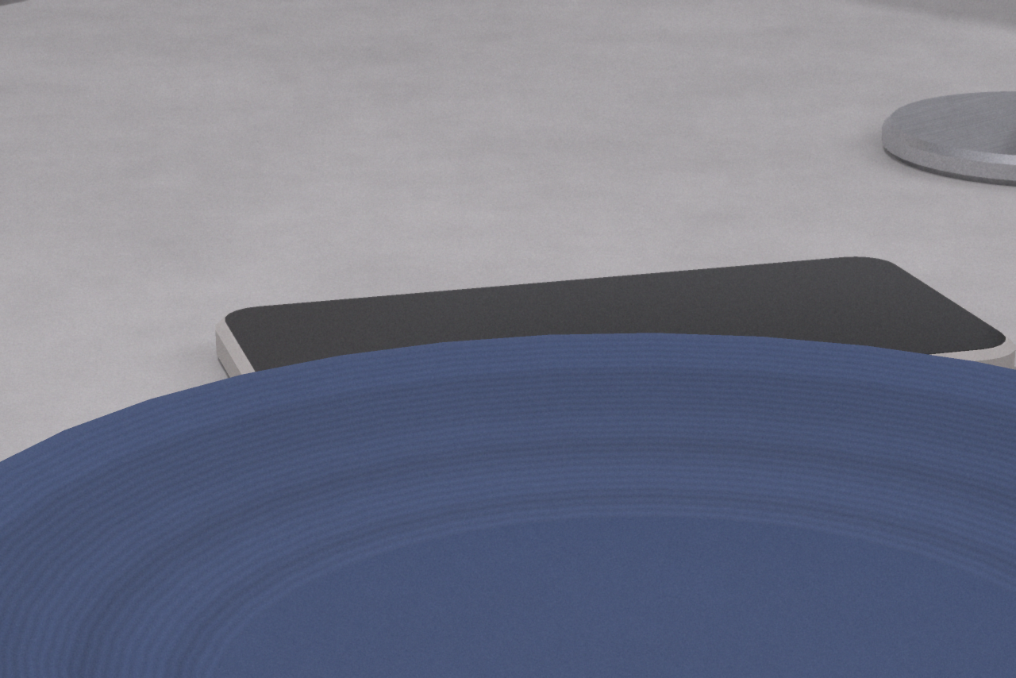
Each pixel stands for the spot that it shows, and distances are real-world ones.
1. How far does the spot at (525, 630) sit from the spot at (52, 610)? Roughly is fine.
7 centimeters
2. How far is the spot at (525, 630) from me, looking through this camera? Roughly is fine.
38 centimeters
3. If you measured from the camera, how much farther would the spot at (309, 342) be than the spot at (887, 518)? Roughly is fine.
8 centimeters
4. Which is further into the scene, the spot at (52, 610) or the spot at (609, 421)?
The spot at (609, 421)
5. Give the 3D distance separating the spot at (309, 342) and the spot at (609, 421). Roughly is fine.
8 centimeters
6. What distance is the spot at (7, 502) from the camera at? Roughly is fine.
39 centimeters
7. Tell me how far into the scene the spot at (462, 516) sits, measured from the camera. Roughly is fine.
42 centimeters
